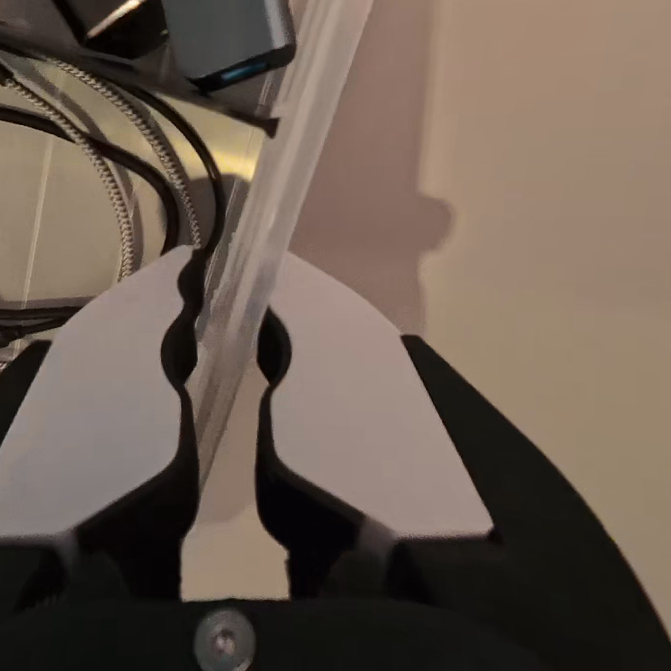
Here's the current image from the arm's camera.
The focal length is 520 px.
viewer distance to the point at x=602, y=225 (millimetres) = 187
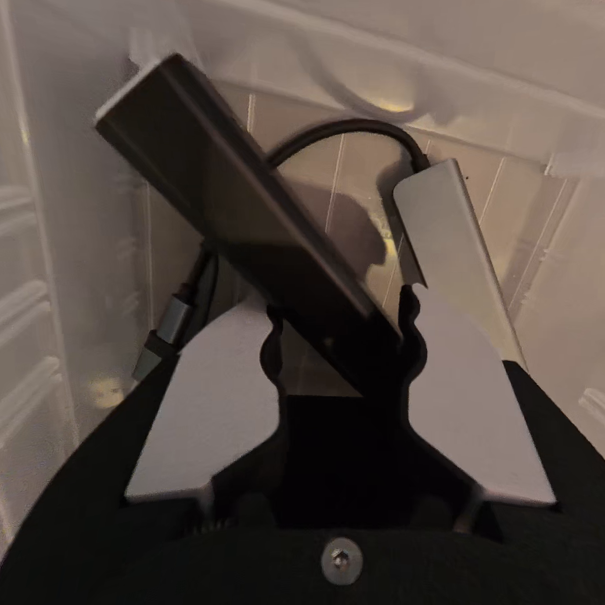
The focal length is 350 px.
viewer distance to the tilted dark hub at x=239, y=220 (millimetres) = 92
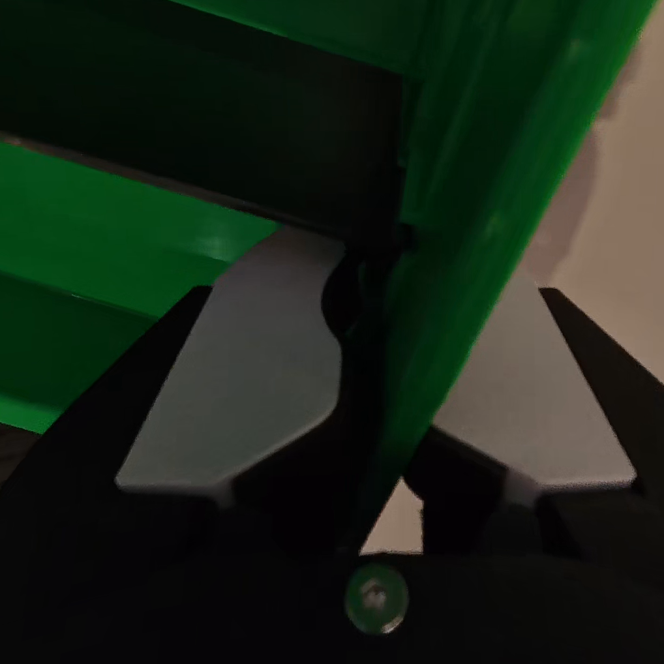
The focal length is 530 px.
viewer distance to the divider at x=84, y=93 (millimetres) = 102
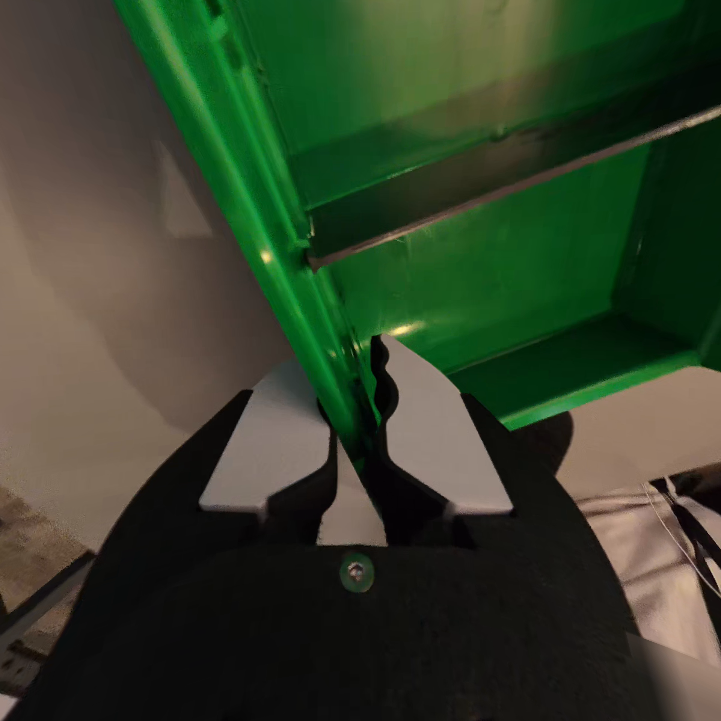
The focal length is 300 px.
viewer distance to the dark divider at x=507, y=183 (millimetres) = 93
